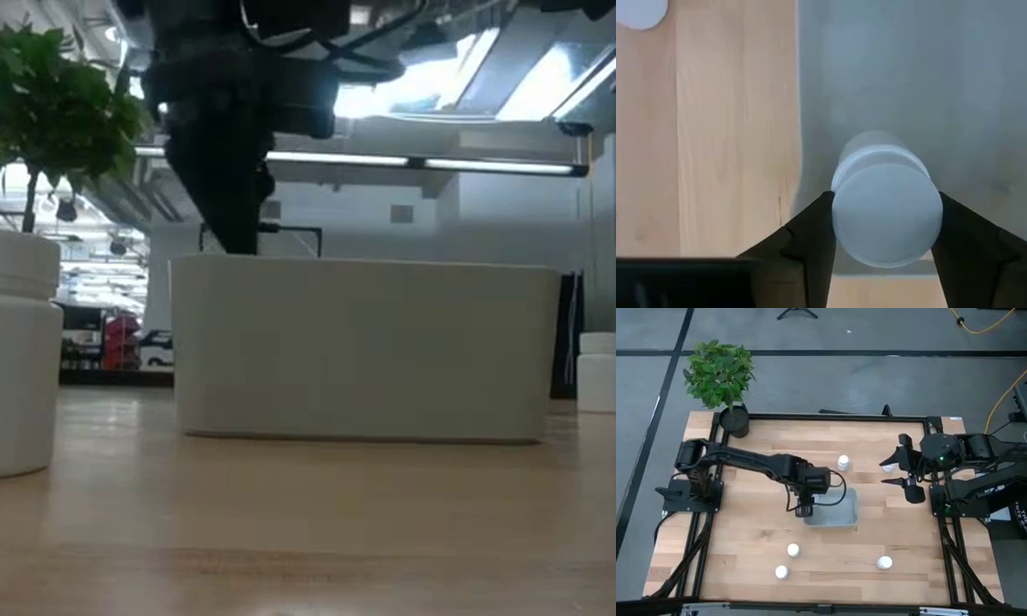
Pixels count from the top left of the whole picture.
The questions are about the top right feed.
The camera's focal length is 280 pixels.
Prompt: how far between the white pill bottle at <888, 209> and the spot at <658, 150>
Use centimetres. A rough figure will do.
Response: 19 cm

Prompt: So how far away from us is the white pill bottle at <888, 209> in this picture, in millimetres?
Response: 83 mm

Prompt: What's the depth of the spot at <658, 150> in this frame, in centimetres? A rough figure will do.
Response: 21 cm

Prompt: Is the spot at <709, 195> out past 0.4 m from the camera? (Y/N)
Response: N

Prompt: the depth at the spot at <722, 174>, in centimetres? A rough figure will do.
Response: 21 cm

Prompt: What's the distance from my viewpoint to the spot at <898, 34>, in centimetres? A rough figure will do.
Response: 19 cm

